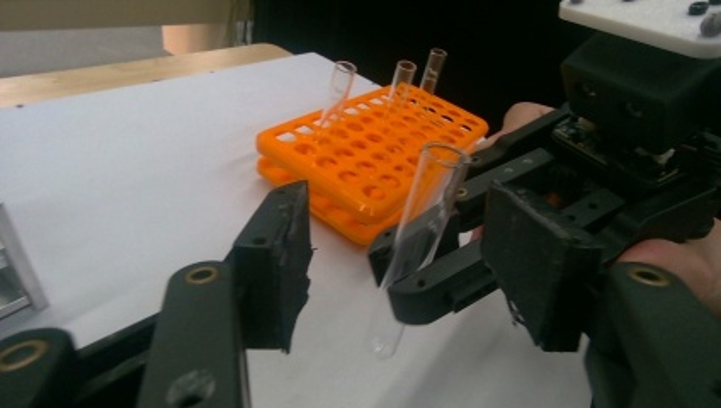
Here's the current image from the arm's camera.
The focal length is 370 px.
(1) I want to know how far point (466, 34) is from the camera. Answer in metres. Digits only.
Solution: 0.998
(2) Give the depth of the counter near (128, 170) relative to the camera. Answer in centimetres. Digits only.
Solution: 29.7
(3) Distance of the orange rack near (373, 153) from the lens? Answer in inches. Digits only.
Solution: 12.2
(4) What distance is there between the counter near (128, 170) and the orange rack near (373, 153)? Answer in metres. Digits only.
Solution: 0.199
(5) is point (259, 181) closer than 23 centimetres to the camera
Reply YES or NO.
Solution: NO.
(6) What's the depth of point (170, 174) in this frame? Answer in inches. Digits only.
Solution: 12.1
